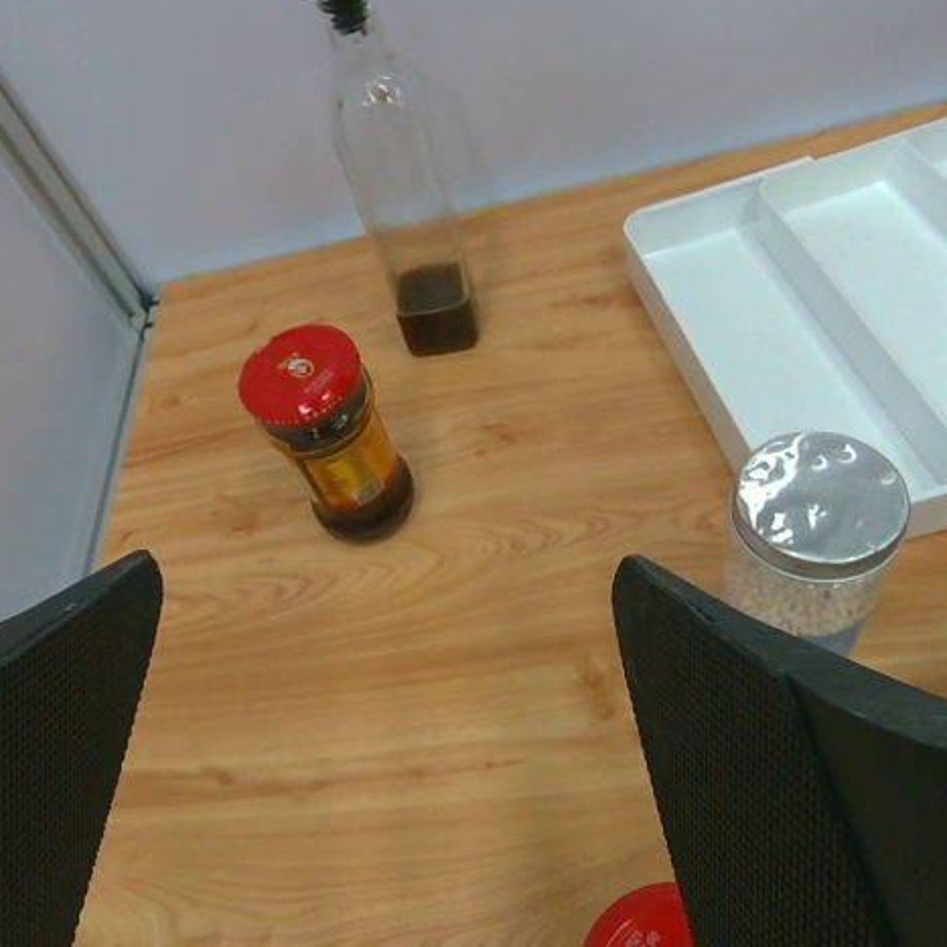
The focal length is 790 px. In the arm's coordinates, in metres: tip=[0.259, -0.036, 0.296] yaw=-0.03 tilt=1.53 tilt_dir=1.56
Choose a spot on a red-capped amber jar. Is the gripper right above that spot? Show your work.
Red-capped amber jar: at (305, 384)
Going straight down, the gripper lands at: (559, 874)
Offset right in the image: about -0.089 m
Offset up in the image: about 0.205 m
Image right, in the arm's axes = (cos(yaw), sin(yaw)) = (cos(-0.03), sin(-0.03)) = (1.000, -0.030)
Image up, in the arm's axes = (-sin(yaw), cos(yaw)) = (0.030, 1.000)
Move = offset right * image right + offset up * image up = -0.089 * (1.000, -0.030) + 0.205 * (0.030, 1.000) = (-0.083, 0.208) m
Target = tip + move = (0.259, -0.036) + (-0.083, 0.208) = (0.176, 0.172) m
Length of the move = sqrt((-0.083)^2 + 0.208^2) = 0.224 m
Lined up (within 0.02 m)? 0.224 >= 0.02, so no
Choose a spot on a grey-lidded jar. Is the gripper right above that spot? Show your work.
Grey-lidded jar: at (818, 501)
Going straight down, the gripper lands at: (559, 874)
Offset right in the image: about 0.118 m
Offset up in the image: about 0.088 m
Image right, in the arm's axes = (cos(yaw), sin(yaw)) = (cos(-0.03), sin(-0.03)) = (1.000, -0.030)
Image up, in the arm's axes = (-sin(yaw), cos(yaw)) = (0.030, 1.000)
Move = offset right * image right + offset up * image up = 0.118 * (1.000, -0.030) + 0.088 * (0.030, 1.000) = (0.121, 0.084) m
Target = tip + move = (0.259, -0.036) + (0.121, 0.084) = (0.380, 0.048) m
Length of the move = sqrt(0.121^2 + 0.084^2) = 0.147 m
Lined up (within 0.02 m)? 0.147 >= 0.02, so no
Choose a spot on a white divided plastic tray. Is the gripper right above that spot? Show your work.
White divided plastic tray: at (840, 293)
Going straight down, the gripper lands at: (559, 874)
Offset right in the image: about 0.210 m
Offset up in the image: about 0.303 m
Image right, in the arm's axes = (cos(yaw), sin(yaw)) = (cos(-0.03), sin(-0.03)) = (1.000, -0.030)
Image up, in the arm's axes = (-sin(yaw), cos(yaw)) = (0.030, 1.000)
Move = offset right * image right + offset up * image up = 0.210 * (1.000, -0.030) + 0.303 * (0.030, 1.000) = (0.219, 0.297) m
Target = tip + move = (0.259, -0.036) + (0.219, 0.297) = (0.478, 0.261) m
Length of the move = sqrt(0.219^2 + 0.297^2) = 0.369 m
Lined up (within 0.02 m)? 0.369 >= 0.02, so no
